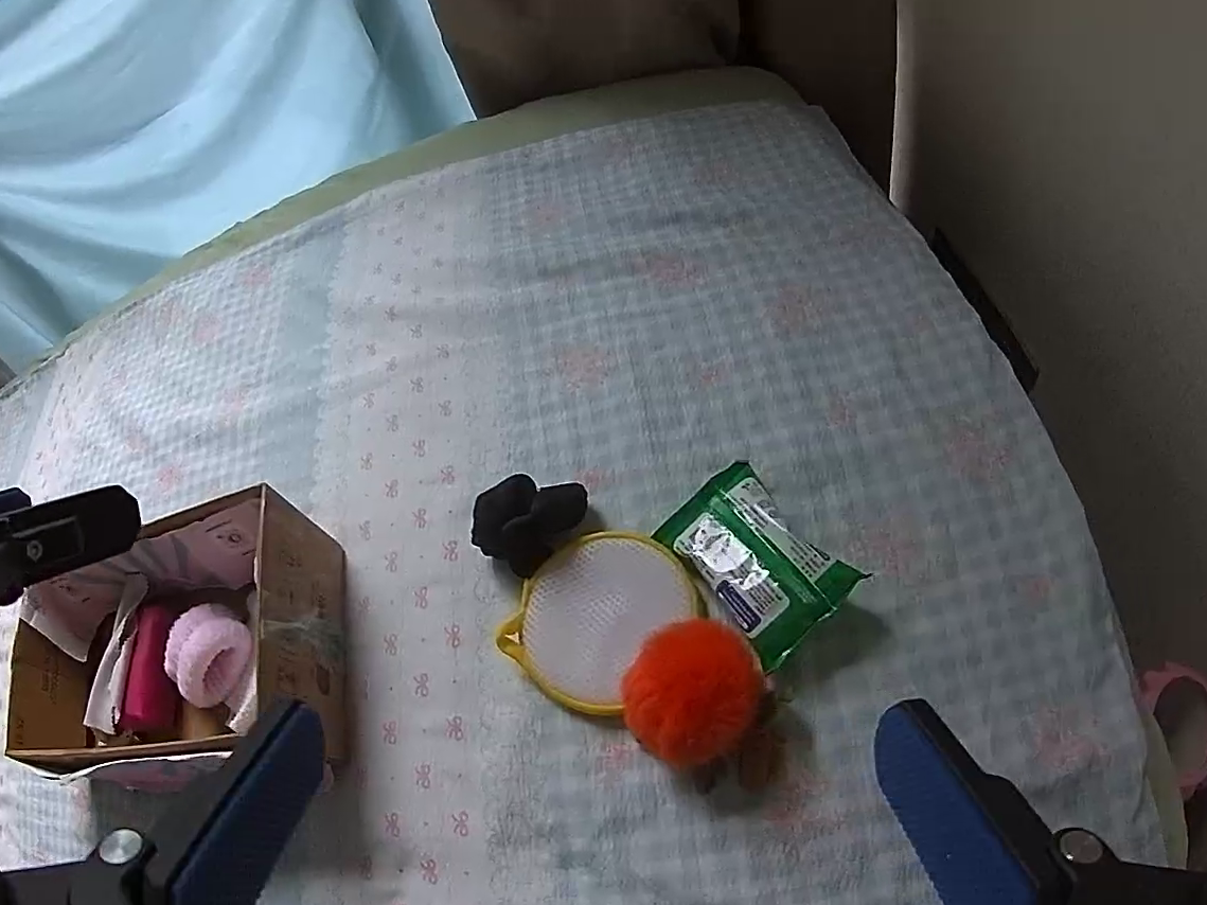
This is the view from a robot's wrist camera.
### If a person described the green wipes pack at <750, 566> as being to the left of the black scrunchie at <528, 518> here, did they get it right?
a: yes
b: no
b

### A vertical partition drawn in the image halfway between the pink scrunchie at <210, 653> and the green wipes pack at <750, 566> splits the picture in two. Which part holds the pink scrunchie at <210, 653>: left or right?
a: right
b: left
b

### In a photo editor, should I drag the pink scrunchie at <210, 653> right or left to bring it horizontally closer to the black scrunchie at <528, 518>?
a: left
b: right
b

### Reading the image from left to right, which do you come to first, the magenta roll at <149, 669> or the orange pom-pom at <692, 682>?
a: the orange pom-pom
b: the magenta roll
b

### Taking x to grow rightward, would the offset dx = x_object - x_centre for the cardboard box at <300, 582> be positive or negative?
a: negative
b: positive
a

